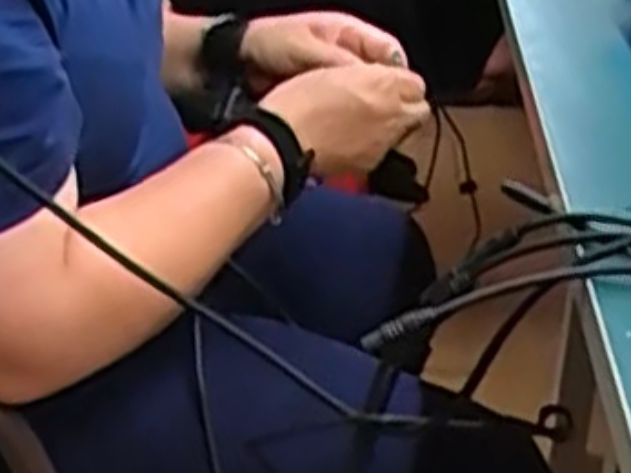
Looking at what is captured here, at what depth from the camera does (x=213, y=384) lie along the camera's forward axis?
78.6 cm

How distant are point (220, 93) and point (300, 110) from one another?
0.487ft

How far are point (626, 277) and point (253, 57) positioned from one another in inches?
19.59

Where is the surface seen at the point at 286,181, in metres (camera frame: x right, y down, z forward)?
(-0.020, -0.037, 0.822)

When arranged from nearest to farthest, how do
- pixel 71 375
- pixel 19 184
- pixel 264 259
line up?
pixel 19 184 < pixel 71 375 < pixel 264 259

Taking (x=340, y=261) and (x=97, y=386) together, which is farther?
(x=340, y=261)

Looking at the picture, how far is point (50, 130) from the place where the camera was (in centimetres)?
67.2

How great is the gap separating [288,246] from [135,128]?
15.28 inches

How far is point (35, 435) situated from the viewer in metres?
0.759

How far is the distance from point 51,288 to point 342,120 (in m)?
0.240

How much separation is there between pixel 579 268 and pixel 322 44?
0.449m

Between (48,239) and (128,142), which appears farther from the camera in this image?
(128,142)

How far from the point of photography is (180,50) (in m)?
1.013

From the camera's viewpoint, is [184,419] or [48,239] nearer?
[48,239]

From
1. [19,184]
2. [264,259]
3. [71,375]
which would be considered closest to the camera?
[19,184]

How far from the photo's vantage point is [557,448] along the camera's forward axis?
805 mm

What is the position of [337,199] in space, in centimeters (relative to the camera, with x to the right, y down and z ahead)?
(2.0, -3.5, 114.6)

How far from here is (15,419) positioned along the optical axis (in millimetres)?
749

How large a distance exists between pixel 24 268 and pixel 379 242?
607 millimetres

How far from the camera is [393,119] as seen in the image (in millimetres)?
847

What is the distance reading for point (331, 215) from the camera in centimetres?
116.3

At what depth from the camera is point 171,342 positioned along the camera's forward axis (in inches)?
29.98

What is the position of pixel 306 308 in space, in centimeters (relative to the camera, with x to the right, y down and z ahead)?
(-1.0, 7.5, 127.2)
